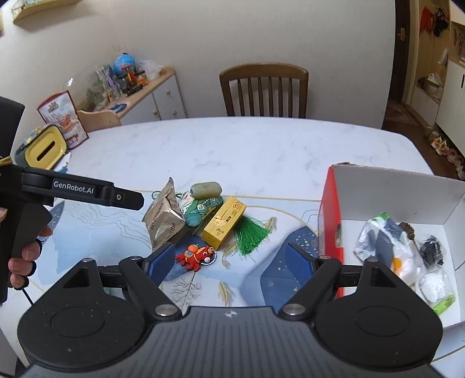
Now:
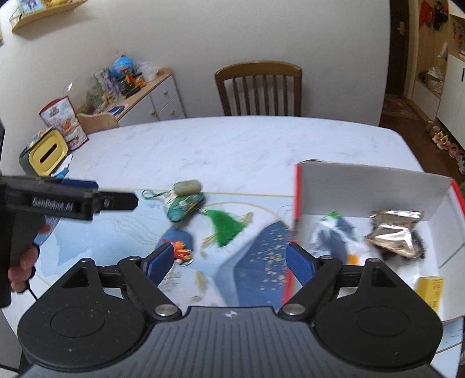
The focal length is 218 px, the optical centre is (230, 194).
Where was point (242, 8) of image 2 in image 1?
[250, 8]
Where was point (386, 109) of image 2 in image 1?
[387, 114]
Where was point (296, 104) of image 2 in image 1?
[301, 107]
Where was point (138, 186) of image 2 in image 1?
[146, 187]
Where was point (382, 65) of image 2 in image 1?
[387, 70]
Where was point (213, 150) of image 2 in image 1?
[227, 150]
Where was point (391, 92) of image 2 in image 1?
[391, 97]
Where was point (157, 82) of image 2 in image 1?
[160, 81]
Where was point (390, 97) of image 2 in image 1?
[390, 103]
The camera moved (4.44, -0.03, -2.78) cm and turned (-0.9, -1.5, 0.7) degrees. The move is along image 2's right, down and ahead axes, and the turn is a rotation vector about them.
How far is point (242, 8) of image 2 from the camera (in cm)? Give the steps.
In image 1: (250, 8)
Lens distortion: too large to triangulate
Estimated depth ~ 79.6 cm
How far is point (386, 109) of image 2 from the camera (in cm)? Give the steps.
In image 1: (387, 114)
Lens distortion: too large to triangulate
Estimated depth ~ 189.4 cm
